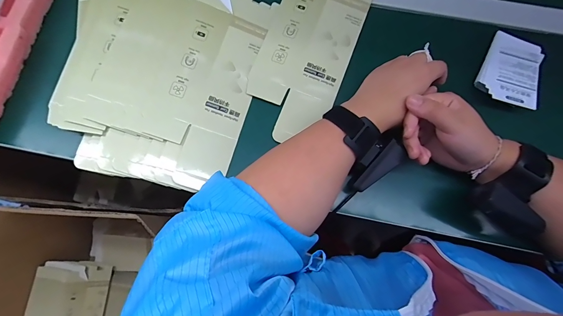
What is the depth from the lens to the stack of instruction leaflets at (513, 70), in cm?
37.6
